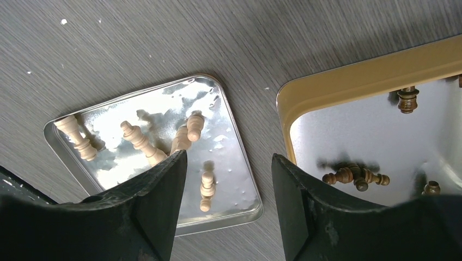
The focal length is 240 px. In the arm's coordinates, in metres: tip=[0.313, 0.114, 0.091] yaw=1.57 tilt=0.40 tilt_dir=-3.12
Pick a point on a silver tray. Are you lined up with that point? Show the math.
Silver tray: at (156, 108)
Where the gripper would land: (229, 110)
Offset right in the image ~ -0.068 m
Offset up in the image ~ 0.000 m
Image right, in the arm's axes = (cos(yaw), sin(yaw)) = (cos(1.57), sin(1.57)) = (0.001, 1.000)
Image up, in the arm's axes = (-sin(yaw), cos(yaw)) = (-1.000, 0.001)
Move = offset right * image right + offset up * image up = -0.068 * (0.001, 1.000) + 0.000 * (-1.000, 0.001) = (0.000, -0.068) m
New position = tip + move = (0.313, 0.114) + (0.000, -0.068) = (0.313, 0.046) m
Length of the move = sqrt(0.000**2 + (-0.068)**2) = 0.068 m
Lined up (within 0.02 m)? 0.068 >= 0.02, so no
